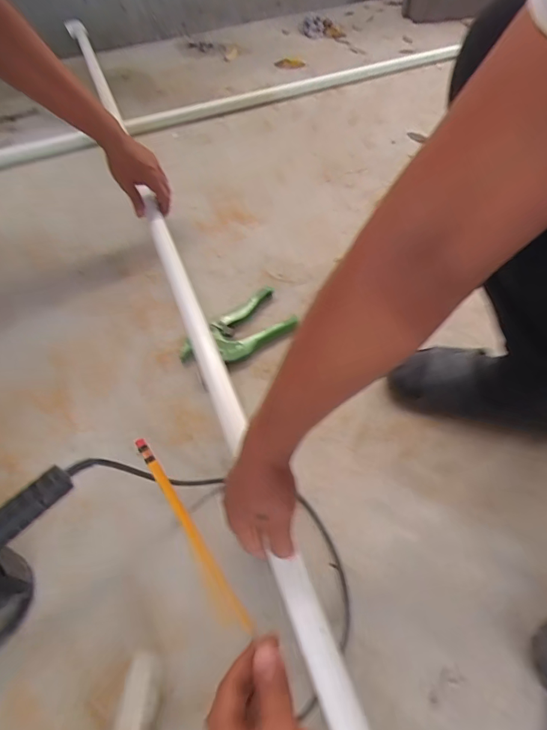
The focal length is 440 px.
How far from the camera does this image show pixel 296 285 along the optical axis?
804mm

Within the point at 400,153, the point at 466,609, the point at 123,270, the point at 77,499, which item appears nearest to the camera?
the point at 466,609

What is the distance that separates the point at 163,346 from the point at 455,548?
1.659 ft

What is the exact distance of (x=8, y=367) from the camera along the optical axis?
2.209ft

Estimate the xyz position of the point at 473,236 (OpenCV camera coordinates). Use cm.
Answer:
(12.3, -7.9, 26.8)

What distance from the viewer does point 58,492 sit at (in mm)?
433

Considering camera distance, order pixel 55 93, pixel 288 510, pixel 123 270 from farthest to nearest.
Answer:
pixel 123 270, pixel 55 93, pixel 288 510

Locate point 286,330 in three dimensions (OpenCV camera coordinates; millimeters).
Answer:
(21, -57, 713)

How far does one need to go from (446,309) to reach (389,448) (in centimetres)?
32.0

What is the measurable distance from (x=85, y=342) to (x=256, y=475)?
1.452 ft

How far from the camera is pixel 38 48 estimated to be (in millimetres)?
648

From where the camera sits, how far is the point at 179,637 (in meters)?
0.47

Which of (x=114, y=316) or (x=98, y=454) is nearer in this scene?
(x=98, y=454)

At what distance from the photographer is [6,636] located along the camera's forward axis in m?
0.45

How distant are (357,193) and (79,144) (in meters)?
0.70

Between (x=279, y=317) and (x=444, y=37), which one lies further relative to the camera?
(x=444, y=37)

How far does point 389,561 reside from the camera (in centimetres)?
50.4

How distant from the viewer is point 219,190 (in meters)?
1.00

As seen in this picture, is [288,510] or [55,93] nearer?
[288,510]

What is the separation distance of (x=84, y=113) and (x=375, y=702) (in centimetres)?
87.7

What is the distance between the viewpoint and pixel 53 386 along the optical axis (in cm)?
63.8

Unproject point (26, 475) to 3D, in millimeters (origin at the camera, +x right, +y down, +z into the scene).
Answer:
(-321, 143, 566)

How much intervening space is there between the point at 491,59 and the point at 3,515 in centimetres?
52.7
